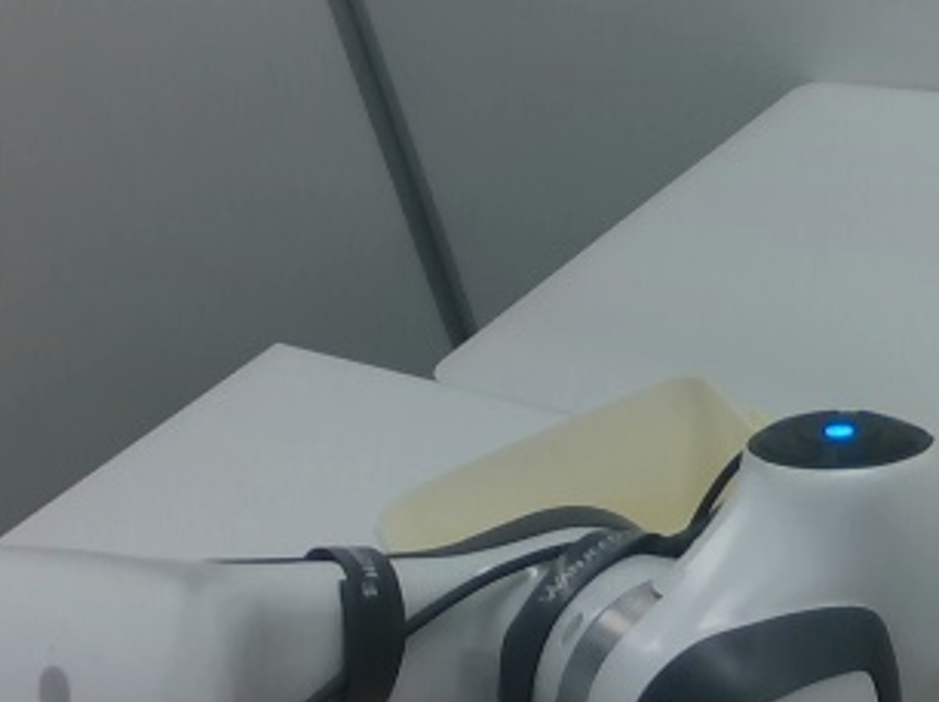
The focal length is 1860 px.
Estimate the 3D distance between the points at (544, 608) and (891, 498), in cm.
13.5
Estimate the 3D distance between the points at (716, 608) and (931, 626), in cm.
8.7
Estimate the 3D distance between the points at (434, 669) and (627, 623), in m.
0.092
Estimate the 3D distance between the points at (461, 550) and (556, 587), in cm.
5.2
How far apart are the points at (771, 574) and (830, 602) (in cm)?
2.4
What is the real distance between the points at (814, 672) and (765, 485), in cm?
7.1
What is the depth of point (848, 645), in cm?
65.3
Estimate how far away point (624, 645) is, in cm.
64.8
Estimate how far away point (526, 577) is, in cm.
70.7
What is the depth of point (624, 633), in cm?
65.2
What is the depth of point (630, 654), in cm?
64.3
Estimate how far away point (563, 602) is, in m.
0.684
